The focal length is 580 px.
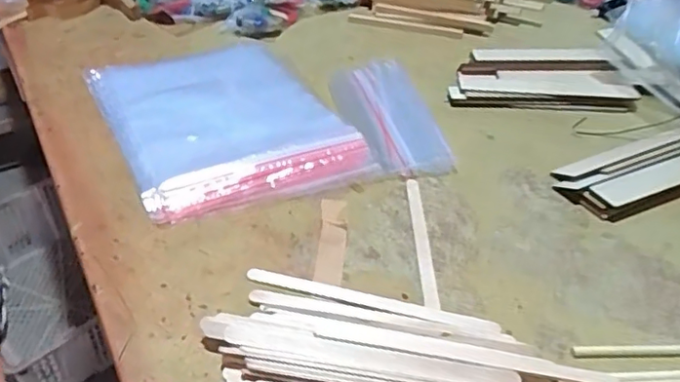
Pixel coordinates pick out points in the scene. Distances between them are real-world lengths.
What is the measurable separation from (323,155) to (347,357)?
0.640ft

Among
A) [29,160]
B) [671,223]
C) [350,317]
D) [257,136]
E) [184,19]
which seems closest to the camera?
[350,317]

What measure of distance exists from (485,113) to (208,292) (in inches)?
12.93

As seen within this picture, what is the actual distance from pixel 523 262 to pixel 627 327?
7.1cm

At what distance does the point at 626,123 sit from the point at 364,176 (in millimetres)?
256

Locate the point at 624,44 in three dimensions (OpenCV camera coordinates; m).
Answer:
(0.291, -0.151, 0.624)

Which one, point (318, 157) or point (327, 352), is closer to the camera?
point (327, 352)

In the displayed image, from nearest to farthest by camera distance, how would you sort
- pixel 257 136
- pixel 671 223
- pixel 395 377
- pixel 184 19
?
1. pixel 395 377
2. pixel 671 223
3. pixel 257 136
4. pixel 184 19

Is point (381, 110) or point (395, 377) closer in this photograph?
point (395, 377)

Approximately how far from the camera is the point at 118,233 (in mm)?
404

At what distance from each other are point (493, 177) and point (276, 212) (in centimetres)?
17.8

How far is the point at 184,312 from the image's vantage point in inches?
13.97

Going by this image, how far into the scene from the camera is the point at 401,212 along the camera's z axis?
0.444 metres

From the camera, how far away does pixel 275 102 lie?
1.803 feet

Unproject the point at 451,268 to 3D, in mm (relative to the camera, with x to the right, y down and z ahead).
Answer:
(74, 52, 403)

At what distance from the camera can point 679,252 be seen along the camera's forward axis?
1.386 ft

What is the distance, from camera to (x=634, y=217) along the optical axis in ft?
1.479

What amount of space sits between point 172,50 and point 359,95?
25.2 cm

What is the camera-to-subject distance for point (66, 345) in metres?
1.040

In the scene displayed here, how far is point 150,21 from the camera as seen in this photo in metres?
0.708

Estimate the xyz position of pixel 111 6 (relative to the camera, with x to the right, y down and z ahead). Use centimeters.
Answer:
(-30.3, -24.5, 74.5)

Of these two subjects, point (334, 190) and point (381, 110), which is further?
point (381, 110)

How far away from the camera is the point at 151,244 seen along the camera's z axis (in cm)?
40.0
